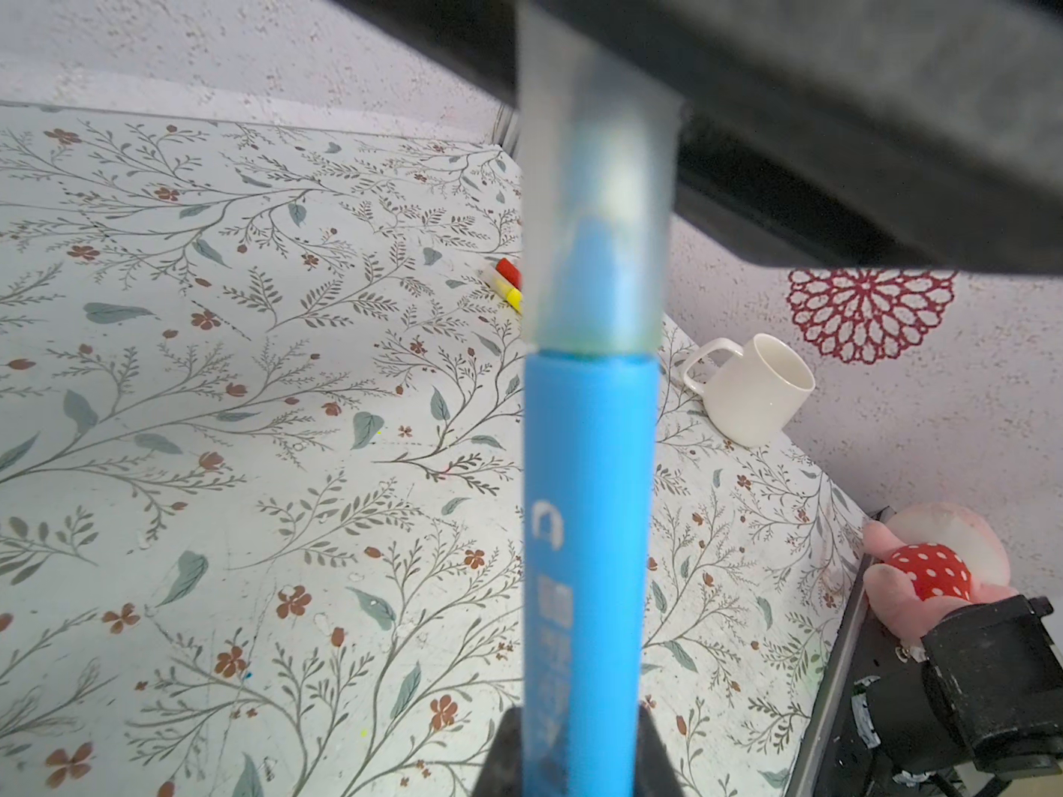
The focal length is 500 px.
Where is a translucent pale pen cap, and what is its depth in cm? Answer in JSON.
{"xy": [600, 142], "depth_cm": 4.8}
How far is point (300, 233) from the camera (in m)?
0.437
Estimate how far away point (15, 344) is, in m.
0.277
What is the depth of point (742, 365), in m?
0.523
